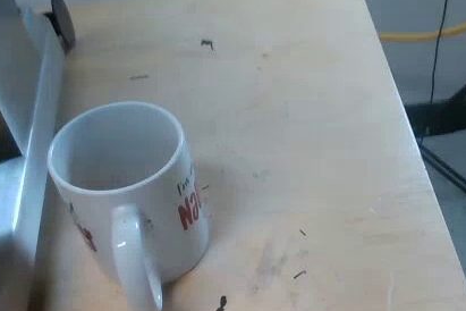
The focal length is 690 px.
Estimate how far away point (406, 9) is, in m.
1.203
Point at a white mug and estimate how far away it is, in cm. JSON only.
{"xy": [133, 196], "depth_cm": 40.3}
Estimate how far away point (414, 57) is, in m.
1.295
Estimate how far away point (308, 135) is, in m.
0.565
